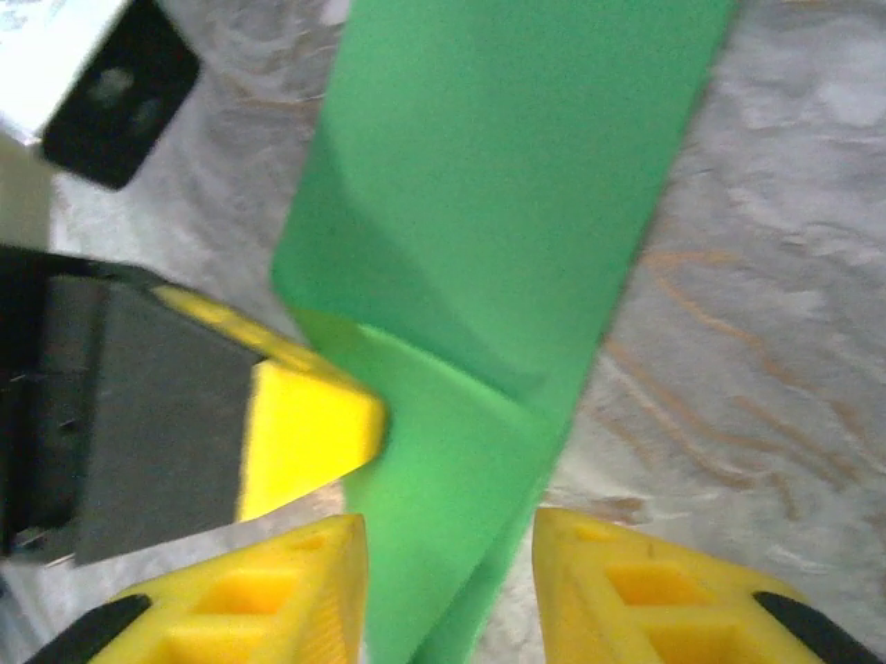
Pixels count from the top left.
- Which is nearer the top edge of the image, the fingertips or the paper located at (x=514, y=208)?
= the paper located at (x=514, y=208)
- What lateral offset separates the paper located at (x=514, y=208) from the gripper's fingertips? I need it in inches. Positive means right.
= 0.6
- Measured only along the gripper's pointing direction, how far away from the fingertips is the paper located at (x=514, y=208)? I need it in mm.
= 56
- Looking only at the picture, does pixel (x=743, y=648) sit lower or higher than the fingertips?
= lower
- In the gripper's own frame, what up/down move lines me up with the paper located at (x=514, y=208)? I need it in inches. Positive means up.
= 1.8
